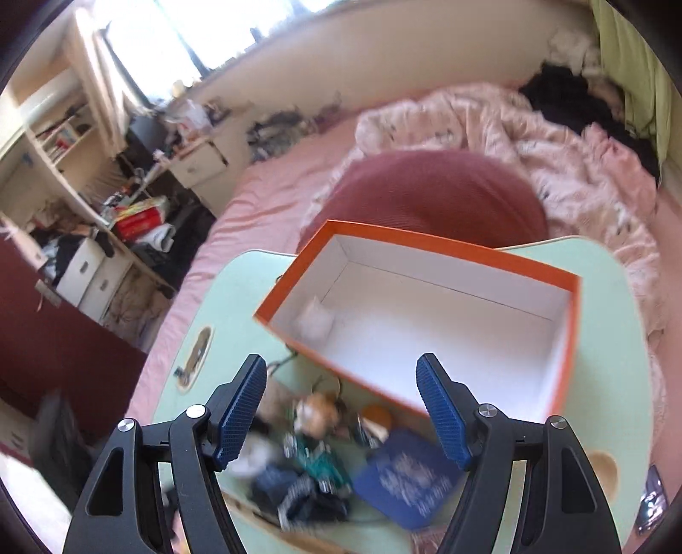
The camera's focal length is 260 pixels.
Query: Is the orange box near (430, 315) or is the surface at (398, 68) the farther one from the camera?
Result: the surface at (398, 68)
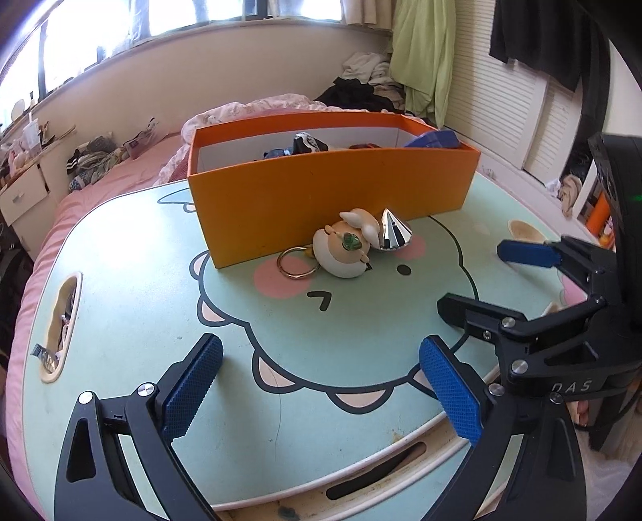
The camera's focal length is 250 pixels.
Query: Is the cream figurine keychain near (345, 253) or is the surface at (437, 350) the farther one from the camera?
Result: the cream figurine keychain near (345, 253)
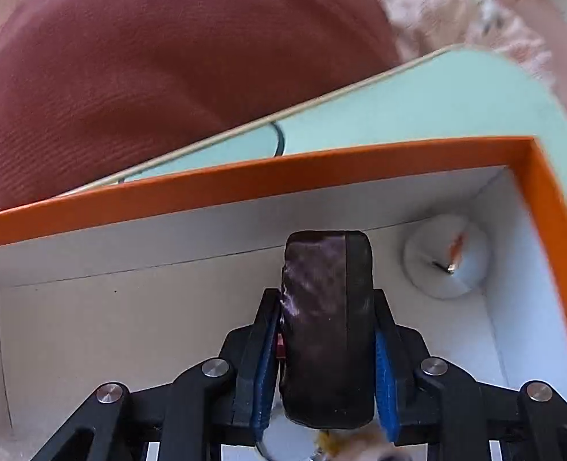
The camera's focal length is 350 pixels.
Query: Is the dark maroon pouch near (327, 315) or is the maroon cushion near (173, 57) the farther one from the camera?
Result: the maroon cushion
